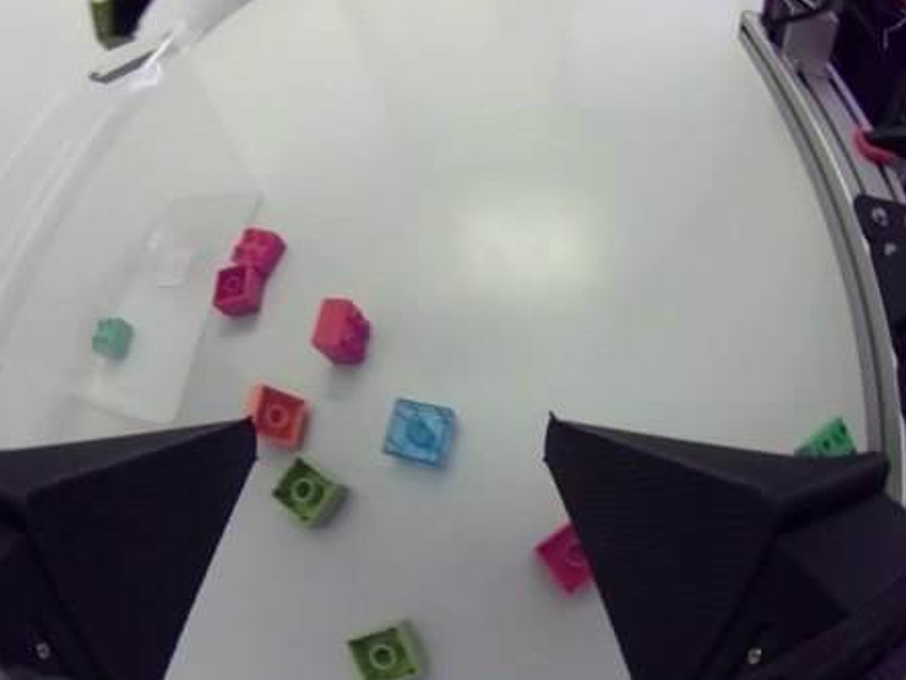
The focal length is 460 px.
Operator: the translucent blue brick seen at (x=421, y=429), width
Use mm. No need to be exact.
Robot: 35 mm
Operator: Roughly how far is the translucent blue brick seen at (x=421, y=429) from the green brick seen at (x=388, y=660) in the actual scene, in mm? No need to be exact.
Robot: 131 mm
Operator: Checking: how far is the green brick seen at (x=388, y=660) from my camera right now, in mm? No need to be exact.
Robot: 192 mm
